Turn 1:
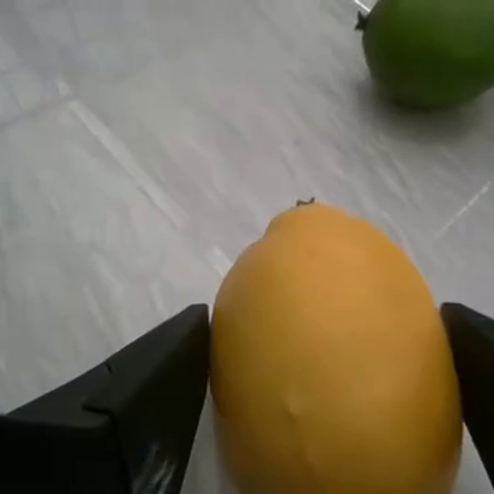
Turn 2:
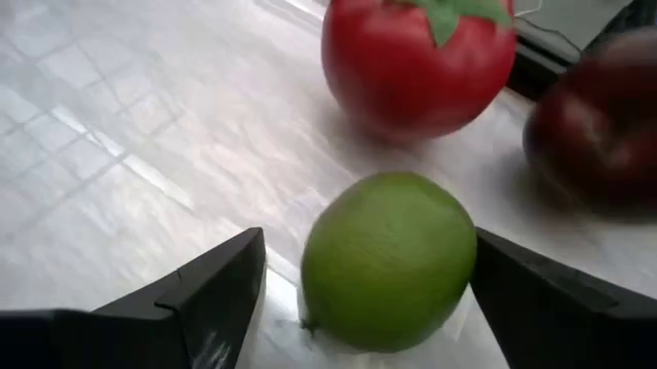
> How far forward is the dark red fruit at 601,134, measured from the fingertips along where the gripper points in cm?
1.1
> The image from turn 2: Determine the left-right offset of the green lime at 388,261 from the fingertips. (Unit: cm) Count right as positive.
+0.4
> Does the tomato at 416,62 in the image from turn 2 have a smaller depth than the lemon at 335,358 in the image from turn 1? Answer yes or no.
No.
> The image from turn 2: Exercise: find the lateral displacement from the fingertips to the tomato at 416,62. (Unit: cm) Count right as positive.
+1.6
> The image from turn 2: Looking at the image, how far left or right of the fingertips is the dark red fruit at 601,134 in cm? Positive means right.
+7.7
